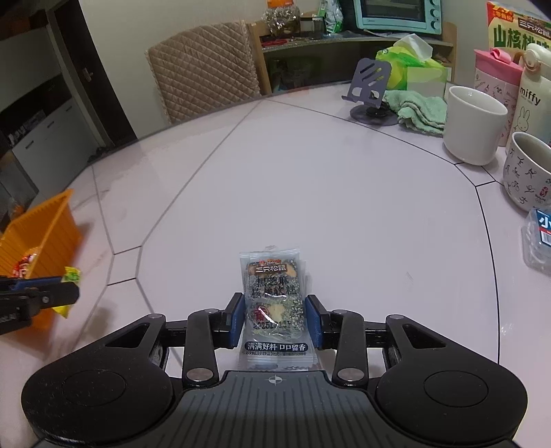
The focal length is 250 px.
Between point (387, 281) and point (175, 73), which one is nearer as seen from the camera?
point (387, 281)

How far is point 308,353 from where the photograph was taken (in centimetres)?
12.1

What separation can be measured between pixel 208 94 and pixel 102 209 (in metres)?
0.825

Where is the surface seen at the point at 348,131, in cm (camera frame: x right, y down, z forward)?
(10.9, -15.8, 34.7)

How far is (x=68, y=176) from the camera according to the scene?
6.316ft

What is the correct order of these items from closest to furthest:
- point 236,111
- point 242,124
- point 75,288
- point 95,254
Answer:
point 75,288, point 95,254, point 242,124, point 236,111

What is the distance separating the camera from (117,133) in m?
2.563

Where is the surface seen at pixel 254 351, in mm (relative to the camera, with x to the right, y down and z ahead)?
(-10, 58, 124)

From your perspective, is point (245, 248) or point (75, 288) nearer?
point (75, 288)

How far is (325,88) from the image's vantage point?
0.481 meters

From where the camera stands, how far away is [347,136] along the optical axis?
33.6cm

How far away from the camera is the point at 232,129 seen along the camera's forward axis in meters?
0.418

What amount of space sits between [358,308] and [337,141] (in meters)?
0.240

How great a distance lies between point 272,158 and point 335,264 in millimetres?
182

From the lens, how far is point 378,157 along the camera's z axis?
0.294 metres

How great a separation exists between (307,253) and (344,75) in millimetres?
1302

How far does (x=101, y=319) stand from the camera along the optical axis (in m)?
0.219

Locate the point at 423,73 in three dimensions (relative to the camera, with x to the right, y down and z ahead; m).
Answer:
(0.269, -0.297, 0.335)

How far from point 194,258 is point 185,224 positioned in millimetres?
55

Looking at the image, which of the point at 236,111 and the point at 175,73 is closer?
the point at 236,111

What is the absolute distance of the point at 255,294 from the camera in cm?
14.1

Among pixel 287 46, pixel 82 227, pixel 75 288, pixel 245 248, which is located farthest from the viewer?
pixel 287 46

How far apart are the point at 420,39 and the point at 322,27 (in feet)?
2.093
